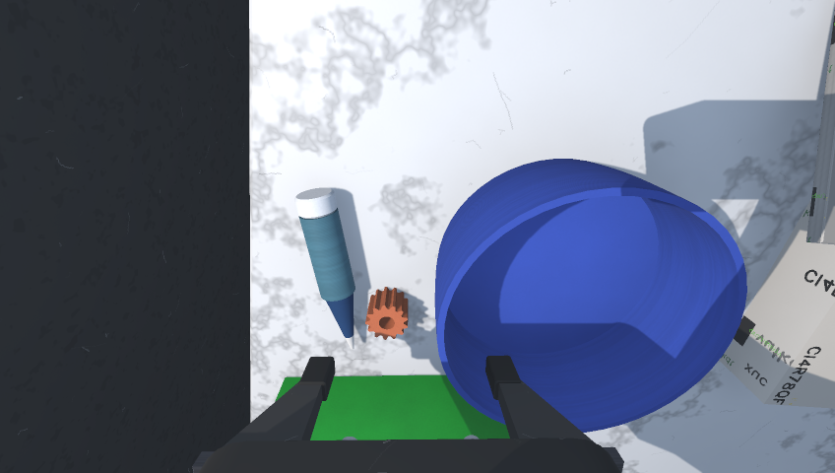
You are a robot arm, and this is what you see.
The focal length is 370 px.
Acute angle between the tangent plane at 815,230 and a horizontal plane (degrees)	90
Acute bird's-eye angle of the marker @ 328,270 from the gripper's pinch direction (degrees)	83
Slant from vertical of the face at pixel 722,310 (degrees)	0
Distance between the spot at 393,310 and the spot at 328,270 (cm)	3.7
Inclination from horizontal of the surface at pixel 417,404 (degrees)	90
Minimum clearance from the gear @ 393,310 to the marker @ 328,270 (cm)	0.6
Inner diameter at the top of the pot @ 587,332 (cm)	11.1
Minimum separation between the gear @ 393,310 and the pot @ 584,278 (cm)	1.6
